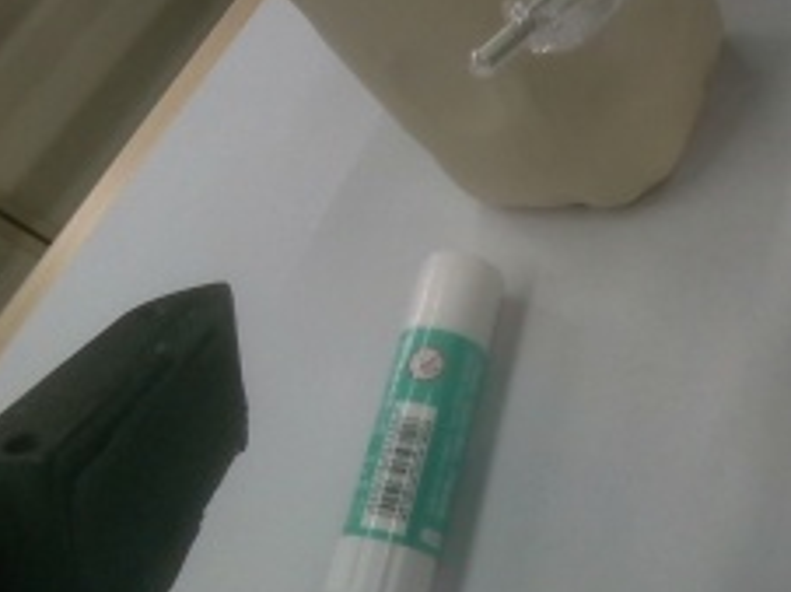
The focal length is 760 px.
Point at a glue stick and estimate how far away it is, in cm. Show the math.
Position in the image: (386, 558)
Opposite edges: (376, 420), (463, 445)
Span in pixels = √((463 − 376)² + (445 − 420)²) = 91 px
True span ≈ 2.3 cm
Distance from the camera = focal length × true span / span in pixels = 760 × 2.3 / 91 = 19.2 cm
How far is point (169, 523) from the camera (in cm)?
7.4
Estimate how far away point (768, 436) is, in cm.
16.8
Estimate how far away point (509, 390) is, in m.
0.21
